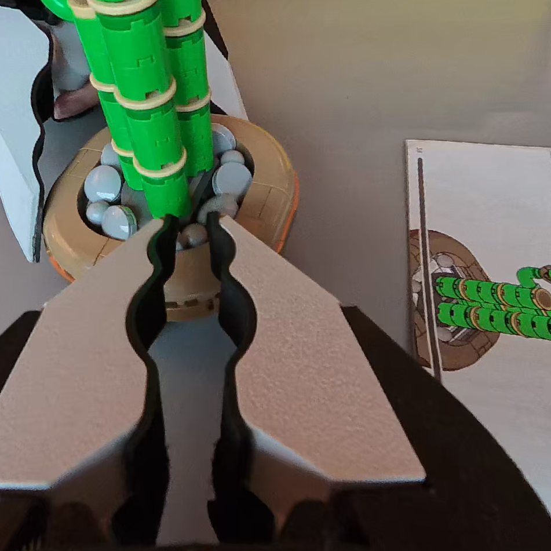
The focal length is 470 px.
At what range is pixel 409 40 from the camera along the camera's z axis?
324mm

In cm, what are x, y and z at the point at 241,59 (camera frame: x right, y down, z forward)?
(-2.7, -14.8, 31.3)

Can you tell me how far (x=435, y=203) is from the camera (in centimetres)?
24.3

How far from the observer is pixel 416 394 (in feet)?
0.271

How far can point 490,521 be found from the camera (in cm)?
6.6

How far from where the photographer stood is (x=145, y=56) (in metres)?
0.112

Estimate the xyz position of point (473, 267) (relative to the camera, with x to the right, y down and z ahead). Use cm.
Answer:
(8.2, -0.4, 22.2)

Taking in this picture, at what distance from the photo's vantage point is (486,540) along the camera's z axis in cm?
6.4

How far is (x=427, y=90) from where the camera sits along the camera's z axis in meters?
0.295

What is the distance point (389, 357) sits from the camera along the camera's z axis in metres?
0.089

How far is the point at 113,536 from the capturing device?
0.154 metres
